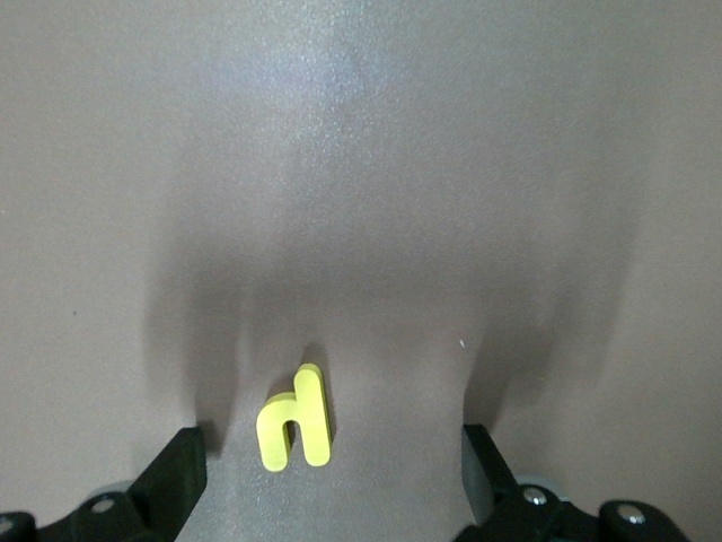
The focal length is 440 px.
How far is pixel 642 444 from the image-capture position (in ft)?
0.499

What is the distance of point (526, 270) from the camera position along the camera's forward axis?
144 millimetres

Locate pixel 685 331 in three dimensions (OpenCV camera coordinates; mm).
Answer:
(110, 20, 147)

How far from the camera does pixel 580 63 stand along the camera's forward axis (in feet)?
0.446

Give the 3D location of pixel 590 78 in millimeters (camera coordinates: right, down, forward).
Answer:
(72, -61, 137)

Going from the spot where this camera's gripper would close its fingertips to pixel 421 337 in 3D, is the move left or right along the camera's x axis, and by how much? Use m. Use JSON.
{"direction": "right", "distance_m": 0.030}

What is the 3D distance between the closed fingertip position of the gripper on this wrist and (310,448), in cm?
2.1

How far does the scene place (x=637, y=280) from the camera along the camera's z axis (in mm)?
145

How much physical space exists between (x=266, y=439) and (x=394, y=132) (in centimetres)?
10.7

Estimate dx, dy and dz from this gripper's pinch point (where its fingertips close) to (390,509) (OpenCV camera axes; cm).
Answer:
(2.1, 2.4, -1.0)

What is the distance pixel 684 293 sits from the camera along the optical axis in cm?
14.6

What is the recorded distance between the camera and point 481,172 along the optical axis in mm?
140

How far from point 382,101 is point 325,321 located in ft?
0.239

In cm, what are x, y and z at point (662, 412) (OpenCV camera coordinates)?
(10.4, 4.9, 15.1)

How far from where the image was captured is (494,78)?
0.136 meters

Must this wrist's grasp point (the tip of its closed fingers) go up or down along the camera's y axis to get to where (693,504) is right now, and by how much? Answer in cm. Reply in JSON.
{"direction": "down", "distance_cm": 2.3}

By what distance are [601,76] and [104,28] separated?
0.510ft

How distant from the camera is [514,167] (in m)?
0.140

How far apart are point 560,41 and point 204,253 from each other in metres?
0.131

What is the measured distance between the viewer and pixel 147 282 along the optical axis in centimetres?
14.3

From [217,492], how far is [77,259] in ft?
0.304

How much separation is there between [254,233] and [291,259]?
0.048 feet
